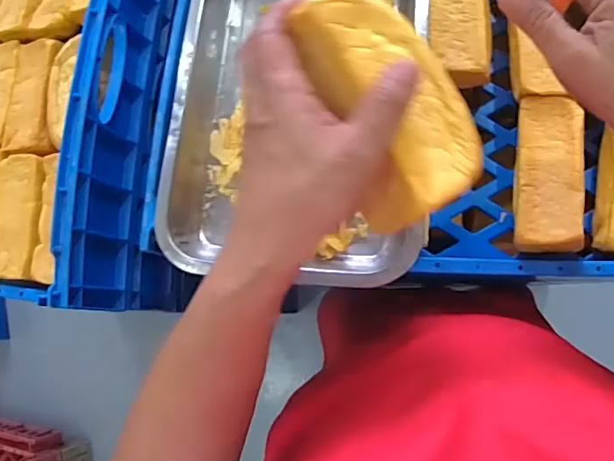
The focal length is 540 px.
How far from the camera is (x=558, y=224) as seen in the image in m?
0.408

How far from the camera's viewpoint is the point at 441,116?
298 mm

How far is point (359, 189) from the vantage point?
0.279m

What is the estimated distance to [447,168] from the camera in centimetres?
29.2

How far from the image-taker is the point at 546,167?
1.401ft

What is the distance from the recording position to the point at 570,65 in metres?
0.272

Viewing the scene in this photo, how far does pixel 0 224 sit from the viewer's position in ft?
1.725

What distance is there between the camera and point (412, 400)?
31.8cm
